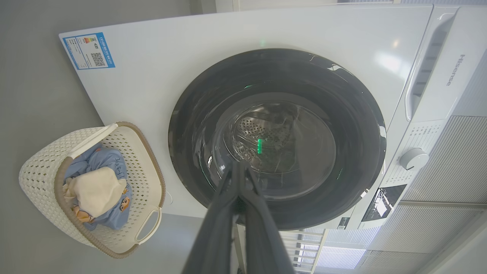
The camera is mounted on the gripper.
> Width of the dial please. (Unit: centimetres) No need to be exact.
Looks like 5 cm.
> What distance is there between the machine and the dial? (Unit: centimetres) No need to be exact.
They're about 58 cm apart.
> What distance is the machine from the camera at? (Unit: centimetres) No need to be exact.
I'd estimate 36 cm.
